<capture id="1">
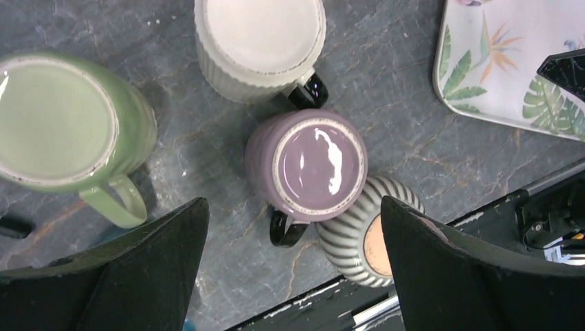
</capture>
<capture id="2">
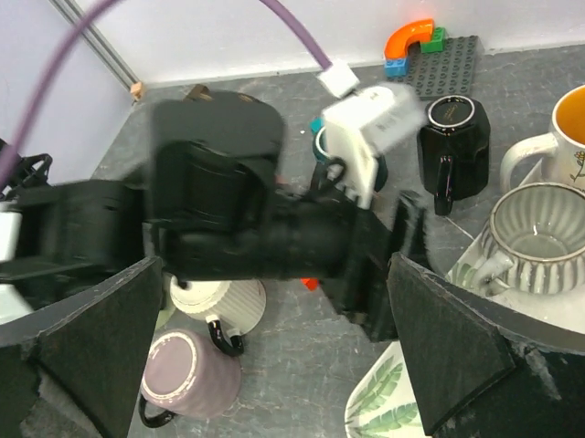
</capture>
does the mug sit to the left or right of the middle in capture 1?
Left.

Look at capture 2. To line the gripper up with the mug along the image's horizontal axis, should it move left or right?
Right.

